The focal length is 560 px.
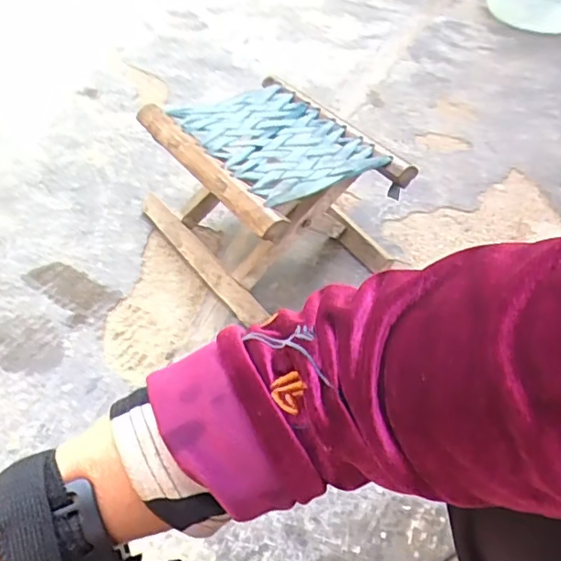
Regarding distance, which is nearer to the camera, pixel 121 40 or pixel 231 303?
pixel 231 303

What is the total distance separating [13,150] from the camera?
93.2 cm

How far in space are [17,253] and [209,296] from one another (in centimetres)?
26.7

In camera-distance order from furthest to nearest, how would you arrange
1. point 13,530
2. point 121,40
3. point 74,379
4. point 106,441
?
point 121,40, point 74,379, point 106,441, point 13,530

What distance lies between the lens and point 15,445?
556 mm

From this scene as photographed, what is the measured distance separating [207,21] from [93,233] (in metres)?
0.880

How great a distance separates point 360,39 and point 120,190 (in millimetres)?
956

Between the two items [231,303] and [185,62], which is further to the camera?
[185,62]

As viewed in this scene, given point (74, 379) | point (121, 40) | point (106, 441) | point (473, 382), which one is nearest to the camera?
point (473, 382)

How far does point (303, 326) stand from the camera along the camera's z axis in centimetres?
23.7

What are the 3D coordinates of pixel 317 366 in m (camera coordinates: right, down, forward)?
(0.015, 0.035, 0.228)

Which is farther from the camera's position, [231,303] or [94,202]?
[94,202]

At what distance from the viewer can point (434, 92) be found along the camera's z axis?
1.328 meters

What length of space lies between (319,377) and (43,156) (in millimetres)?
844

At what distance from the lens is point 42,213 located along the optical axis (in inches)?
31.89

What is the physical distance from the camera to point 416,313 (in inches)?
8.51

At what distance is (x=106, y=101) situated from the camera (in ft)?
3.476

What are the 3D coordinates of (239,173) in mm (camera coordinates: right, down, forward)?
(-47, -123, 643)

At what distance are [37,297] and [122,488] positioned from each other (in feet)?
1.742

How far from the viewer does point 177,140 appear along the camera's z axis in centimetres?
68.2

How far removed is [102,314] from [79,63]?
27.67 inches

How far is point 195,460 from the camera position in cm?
22.6

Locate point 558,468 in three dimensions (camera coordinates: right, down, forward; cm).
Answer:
(8.5, 5.7, 17.0)
